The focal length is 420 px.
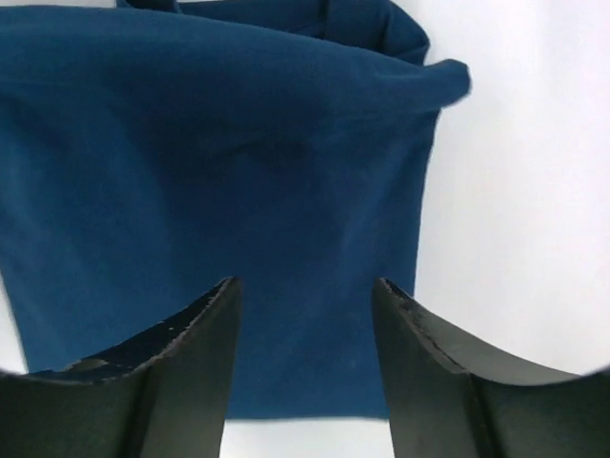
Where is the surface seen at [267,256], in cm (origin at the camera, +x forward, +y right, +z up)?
(19.9, -1.7, -1.3)

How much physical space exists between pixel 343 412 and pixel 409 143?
13.9 centimetres

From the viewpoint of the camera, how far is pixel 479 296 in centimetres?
23.6

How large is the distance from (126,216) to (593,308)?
0.843ft

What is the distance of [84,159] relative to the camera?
0.179m

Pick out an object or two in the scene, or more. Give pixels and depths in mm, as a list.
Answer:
- navy cloth (207, 160): 186 mm

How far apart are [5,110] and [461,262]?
0.225 metres

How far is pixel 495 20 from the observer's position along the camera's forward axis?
0.672 ft

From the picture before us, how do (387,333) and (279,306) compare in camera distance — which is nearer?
(387,333)

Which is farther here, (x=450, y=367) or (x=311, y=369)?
(x=311, y=369)

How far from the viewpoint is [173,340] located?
3.47 inches

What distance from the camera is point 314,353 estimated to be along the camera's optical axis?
209 millimetres

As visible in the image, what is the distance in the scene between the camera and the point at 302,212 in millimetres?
196

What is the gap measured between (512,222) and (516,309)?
0.169 ft

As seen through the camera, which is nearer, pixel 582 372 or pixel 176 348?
pixel 176 348

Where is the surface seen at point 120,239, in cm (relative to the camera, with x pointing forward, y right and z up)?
(19.0, -8.3, -0.5)

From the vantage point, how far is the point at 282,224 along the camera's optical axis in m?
0.197

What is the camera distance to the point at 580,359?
0.809 ft
